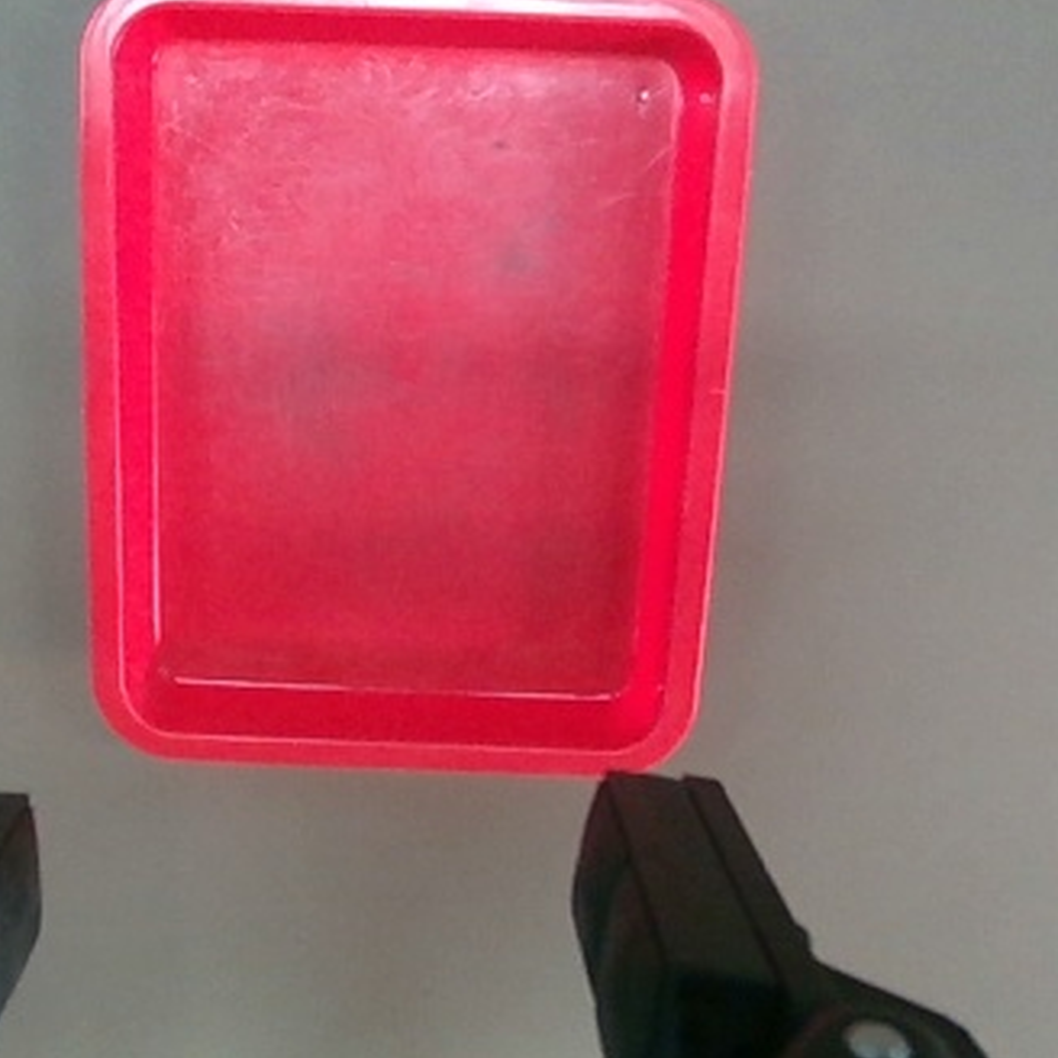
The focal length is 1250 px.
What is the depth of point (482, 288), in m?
0.536
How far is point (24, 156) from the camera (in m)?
0.529
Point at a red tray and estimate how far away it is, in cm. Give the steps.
Pixel: (414, 227)
Edges: (87, 362), (728, 385)
Size in pixels = sqrt((728 - 87)^2 + (385 - 362)^2) = 641 px
Real size ≈ 26.5 cm
Depth = focal length * real size / size in pixels = 1250 * 26.5 / 641 = 51.7 cm
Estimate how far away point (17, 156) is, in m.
0.529
